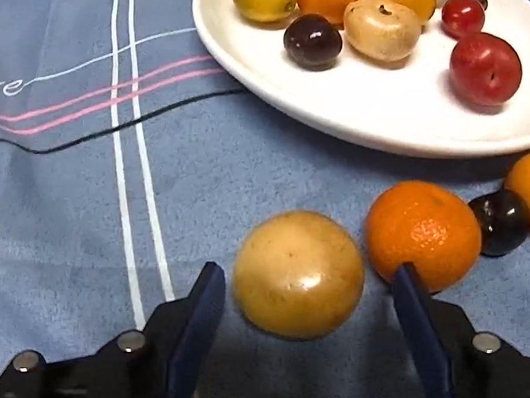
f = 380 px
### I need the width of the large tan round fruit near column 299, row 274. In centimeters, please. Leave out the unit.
4.5

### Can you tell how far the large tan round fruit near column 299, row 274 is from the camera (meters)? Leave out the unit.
0.116

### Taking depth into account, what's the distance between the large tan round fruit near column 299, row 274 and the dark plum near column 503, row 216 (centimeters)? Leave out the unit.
8.6

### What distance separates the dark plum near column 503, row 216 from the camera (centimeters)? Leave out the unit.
13.8

